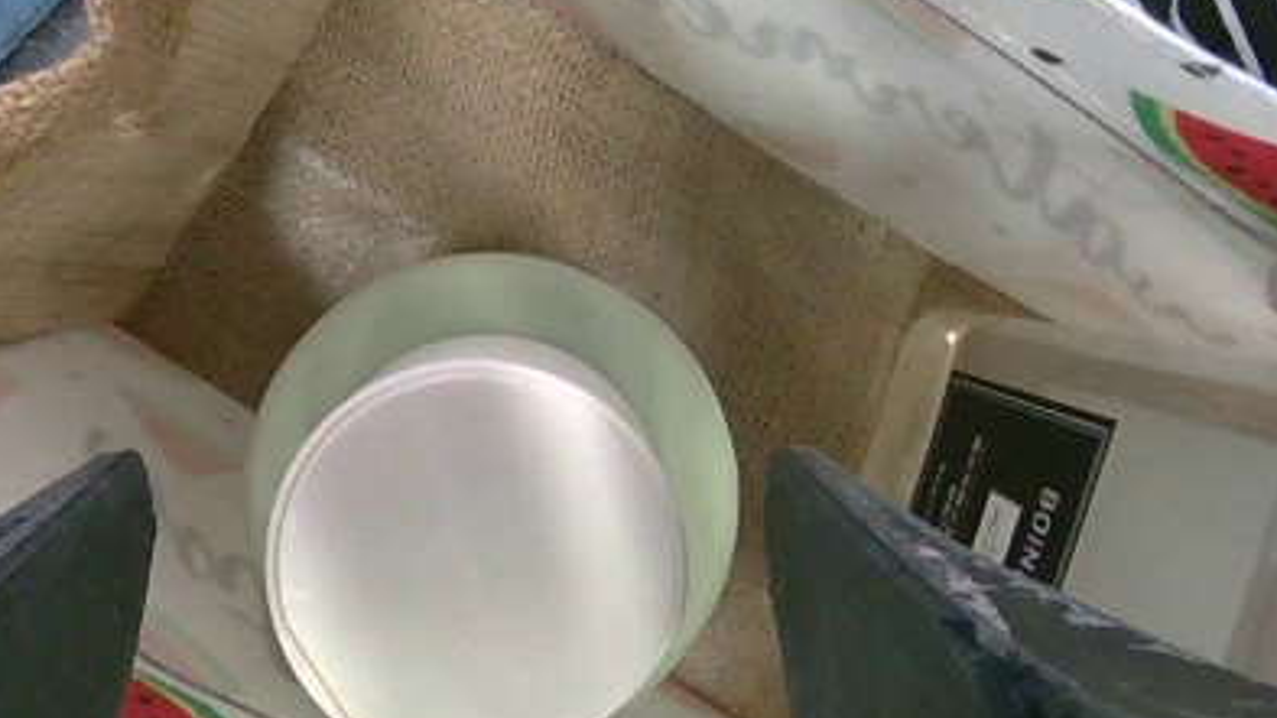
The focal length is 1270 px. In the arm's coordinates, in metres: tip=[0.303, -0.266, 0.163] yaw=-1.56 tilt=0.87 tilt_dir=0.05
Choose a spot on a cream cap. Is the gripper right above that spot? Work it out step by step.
Cream cap: at (469, 540)
Where the gripper would land: (451, 479)
Offset right in the image ≈ 0.003 m
Offset up in the image ≈ -0.005 m
Image right, in the arm's axes = (cos(yaw), sin(yaw)) = (cos(-1.56), sin(-1.56)) = (0.011, -1.000)
Image up, in the arm's axes = (-sin(yaw), cos(yaw)) = (1.000, 0.011)
Move = offset right * image right + offset up * image up = 0.003 * (0.011, -1.000) + (-0.005) * (1.000, 0.011) = (-0.005, -0.003) m
Target = tip + move = (0.303, -0.266) + (-0.005, -0.003) = (0.298, -0.269) m
Distance to move = sqrt((-0.005)^2 + (-0.003)^2) = 0.006 m
Lined up (within 0.02 m)? 0.006 < 0.02, so yes
